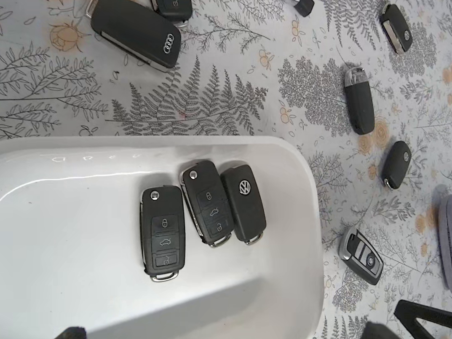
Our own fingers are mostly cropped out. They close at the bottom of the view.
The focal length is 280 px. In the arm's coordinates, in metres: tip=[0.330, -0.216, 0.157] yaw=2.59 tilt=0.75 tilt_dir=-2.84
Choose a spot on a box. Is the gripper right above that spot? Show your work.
Box: pixel (64, 259)
Going straight down, the gripper lands at: (122, 259)
Offset right in the picture ≈ -0.040 m
Offset up in the picture ≈ 0.005 m
Picture right, in the arm's axes = (cos(yaw), sin(yaw)) = (cos(2.59), sin(2.59)) = (-0.852, 0.524)
Picture up, in the arm's axes = (-sin(yaw), cos(yaw)) = (-0.524, -0.852)
Move = offset right × picture right + offset up × picture up = -0.040 × (-0.852, 0.524) + 0.005 × (-0.524, -0.852) = (0.031, -0.025) m
New position = tip + move = (0.330, -0.216) + (0.031, -0.025) = (0.361, -0.241) m
Distance to move = √(0.031² + (-0.025)²) = 0.040 m
Lined up (within 0.02 m)? 0.040 ≥ 0.02, so no
